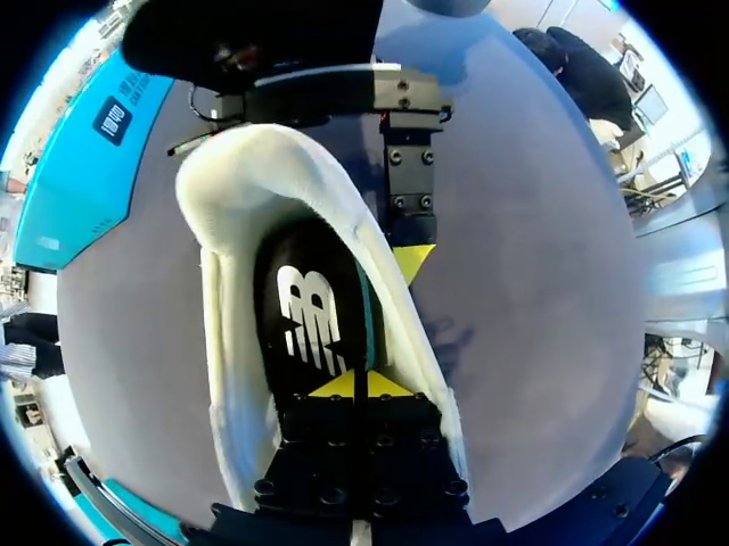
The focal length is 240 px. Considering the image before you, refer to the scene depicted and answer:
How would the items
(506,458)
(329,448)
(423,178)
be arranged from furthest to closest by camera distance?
(506,458)
(423,178)
(329,448)

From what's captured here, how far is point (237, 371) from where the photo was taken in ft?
0.263

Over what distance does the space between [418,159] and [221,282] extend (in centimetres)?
9.1

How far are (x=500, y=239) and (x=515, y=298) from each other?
0.047m

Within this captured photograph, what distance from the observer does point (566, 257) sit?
0.534 ft

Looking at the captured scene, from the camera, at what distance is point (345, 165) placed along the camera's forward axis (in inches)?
6.67

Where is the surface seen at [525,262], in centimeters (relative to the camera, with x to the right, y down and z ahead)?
(13.1, -1.3, 16.2)

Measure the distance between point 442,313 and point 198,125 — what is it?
300 millimetres

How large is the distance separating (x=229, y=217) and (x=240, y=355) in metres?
0.054

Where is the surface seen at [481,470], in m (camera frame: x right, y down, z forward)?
(0.105, 0.169, 0.142)

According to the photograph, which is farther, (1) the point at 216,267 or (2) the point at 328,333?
(2) the point at 328,333

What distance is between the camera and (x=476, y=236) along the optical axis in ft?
0.535

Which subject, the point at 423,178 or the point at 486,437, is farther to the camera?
the point at 486,437

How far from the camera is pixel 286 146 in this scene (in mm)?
47

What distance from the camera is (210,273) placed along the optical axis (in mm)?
72

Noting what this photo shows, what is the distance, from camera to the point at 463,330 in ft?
0.512

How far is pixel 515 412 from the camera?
0.487 feet

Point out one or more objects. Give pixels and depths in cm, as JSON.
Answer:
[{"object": "black insole", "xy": [310, 324], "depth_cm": 10.9}]
